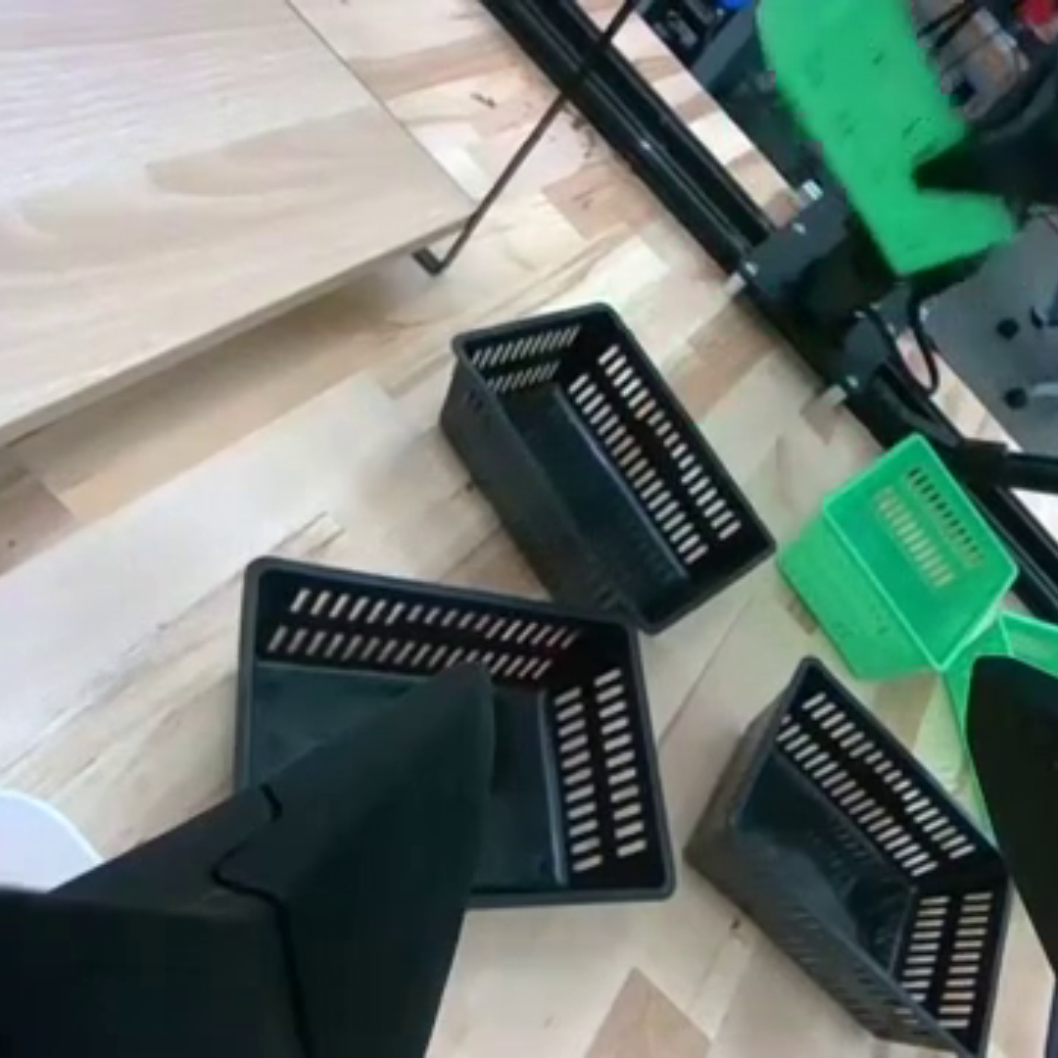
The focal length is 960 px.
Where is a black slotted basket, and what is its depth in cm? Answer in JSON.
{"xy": [833, 847], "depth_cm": 48.3}
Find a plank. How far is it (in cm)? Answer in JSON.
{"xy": [30, 189], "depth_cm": 33.2}
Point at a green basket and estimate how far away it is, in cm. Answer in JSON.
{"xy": [933, 545], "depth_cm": 64.5}
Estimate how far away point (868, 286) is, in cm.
67.1
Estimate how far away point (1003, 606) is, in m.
0.717
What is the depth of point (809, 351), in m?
0.698
